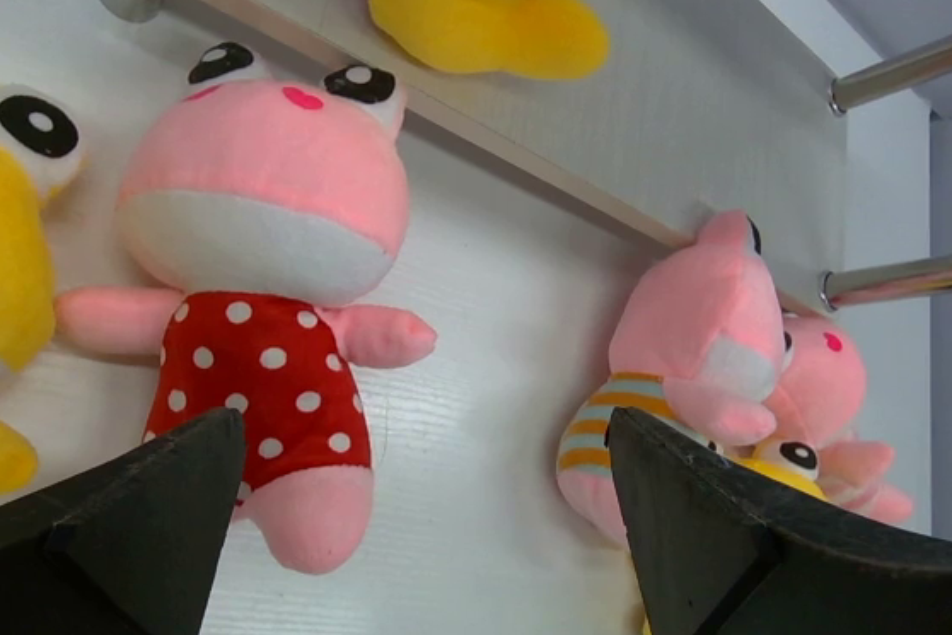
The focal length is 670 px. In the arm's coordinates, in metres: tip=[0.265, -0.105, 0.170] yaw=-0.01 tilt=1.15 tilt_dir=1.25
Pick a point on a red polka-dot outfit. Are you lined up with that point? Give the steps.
Red polka-dot outfit: pixel (260, 355)
Spot straight below the gripper: (276, 433)
Offset right in the image: about -0.006 m
Offset up in the image: about 0.026 m
Image right, in the arm's axes = (cos(yaw), sin(yaw)) = (cos(-0.01), sin(-0.01)) = (1.000, -0.010)
Image up, in the arm's axes = (-sin(yaw), cos(yaw)) = (0.010, 1.000)
Move = offset right * image right + offset up * image up = -0.006 * (1.000, -0.010) + 0.026 * (0.010, 1.000) = (-0.006, 0.026) m
Goal = tip + move = (0.265, -0.105) + (-0.006, 0.026) = (0.259, -0.079) m
Length of the move = sqrt((-0.006)^2 + 0.026^2) = 0.027 m
Lined up (within 0.02 m)? 0.027 >= 0.02, so no
